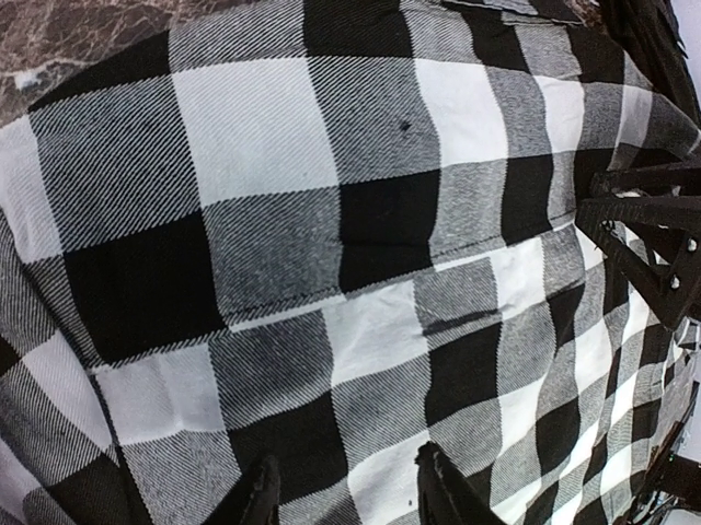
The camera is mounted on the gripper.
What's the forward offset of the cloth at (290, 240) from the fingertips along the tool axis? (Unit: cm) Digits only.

3.6

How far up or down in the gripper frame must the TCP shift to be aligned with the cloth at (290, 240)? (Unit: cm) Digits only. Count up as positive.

5.0

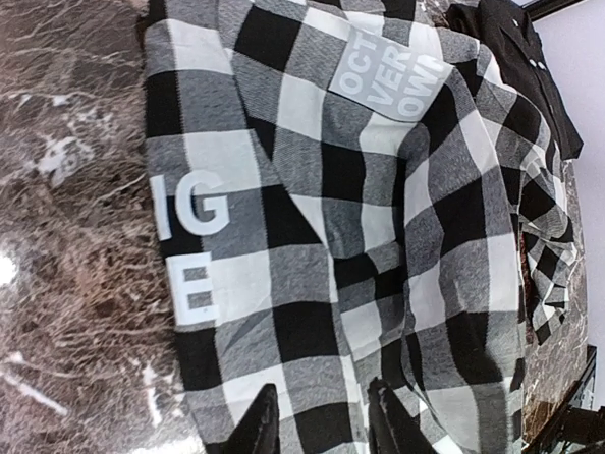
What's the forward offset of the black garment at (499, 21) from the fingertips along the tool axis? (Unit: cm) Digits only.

34.5

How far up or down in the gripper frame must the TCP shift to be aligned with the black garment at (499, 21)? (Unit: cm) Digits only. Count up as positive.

15.8

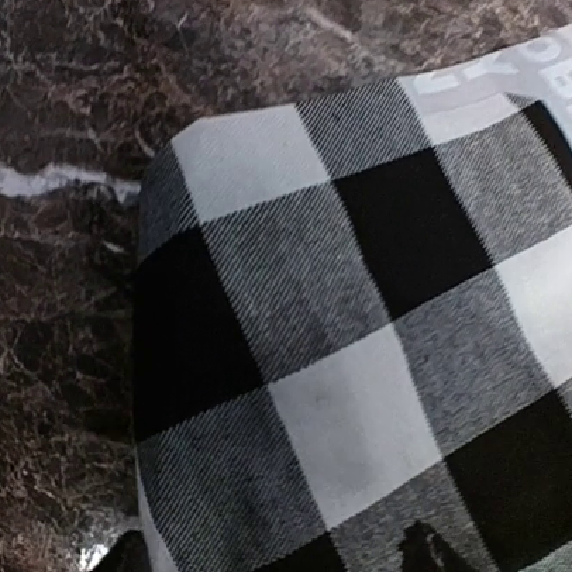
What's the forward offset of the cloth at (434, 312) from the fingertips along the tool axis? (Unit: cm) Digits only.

4.4

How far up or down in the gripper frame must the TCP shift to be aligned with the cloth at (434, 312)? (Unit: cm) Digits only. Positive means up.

3.5

